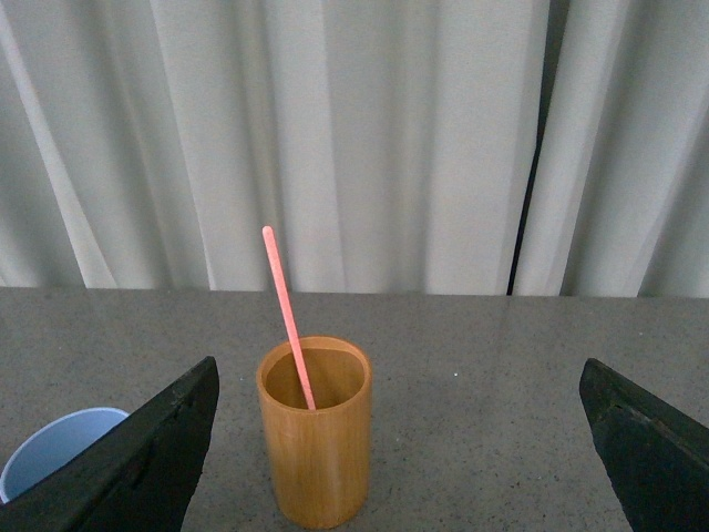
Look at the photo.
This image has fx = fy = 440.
Which side edge of the frame is the blue cup closest to: left or right?

left

Scanning this image left to right, as in English, would you reach the blue cup after or before the centre?

before

